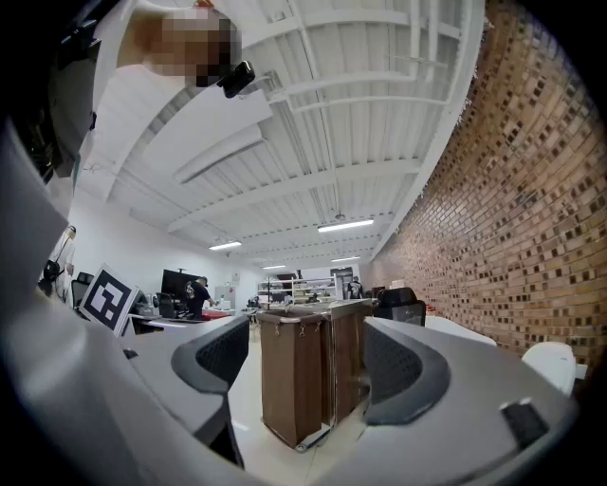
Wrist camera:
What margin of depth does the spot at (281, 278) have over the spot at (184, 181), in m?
4.80
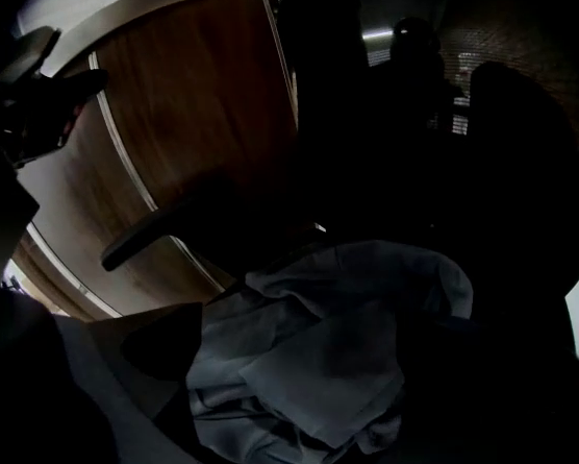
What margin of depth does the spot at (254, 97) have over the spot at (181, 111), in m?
0.03
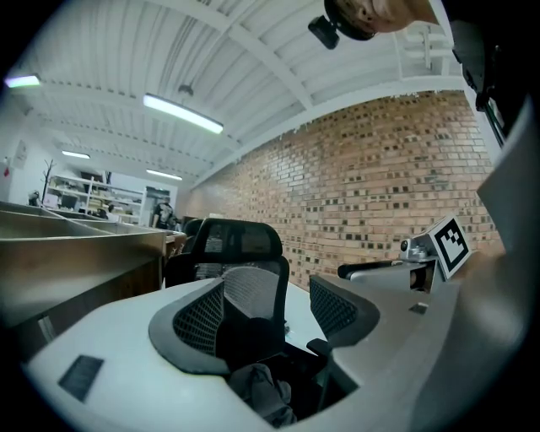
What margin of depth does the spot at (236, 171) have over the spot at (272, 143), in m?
0.62
